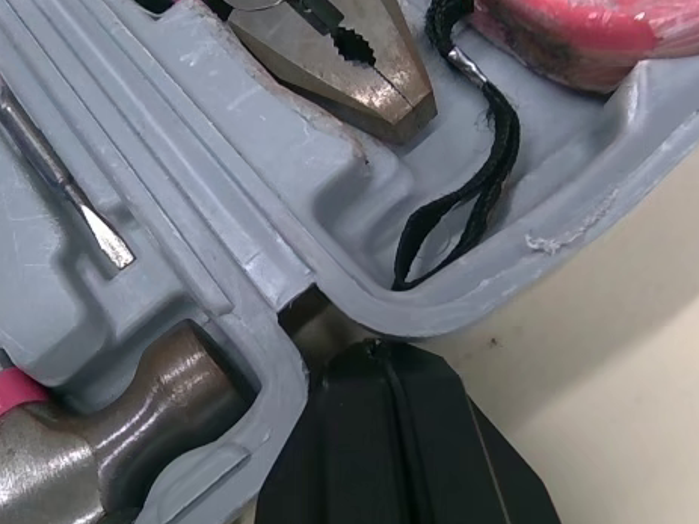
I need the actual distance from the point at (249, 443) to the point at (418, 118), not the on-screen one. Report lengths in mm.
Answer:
Approximately 60 millimetres.
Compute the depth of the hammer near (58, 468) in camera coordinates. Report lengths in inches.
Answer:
I'd say 3.6 inches.
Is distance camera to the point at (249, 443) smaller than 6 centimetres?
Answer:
No.
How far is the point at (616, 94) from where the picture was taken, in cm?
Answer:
Looks like 9.5 centimetres.
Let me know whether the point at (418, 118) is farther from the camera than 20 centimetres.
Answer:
No.
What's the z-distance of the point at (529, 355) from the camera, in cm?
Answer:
I'd estimate 9.9 centimetres.
